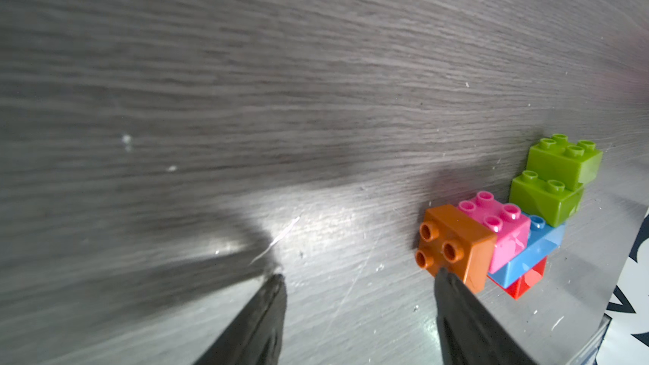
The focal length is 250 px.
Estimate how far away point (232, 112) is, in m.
0.080
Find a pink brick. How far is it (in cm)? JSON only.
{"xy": [499, 216], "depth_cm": 13.6}
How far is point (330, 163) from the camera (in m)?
0.102
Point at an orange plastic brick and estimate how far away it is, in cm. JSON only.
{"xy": [455, 241], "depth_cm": 11.8}
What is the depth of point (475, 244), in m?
0.111
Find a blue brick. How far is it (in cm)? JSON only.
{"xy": [546, 236], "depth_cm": 14.9}
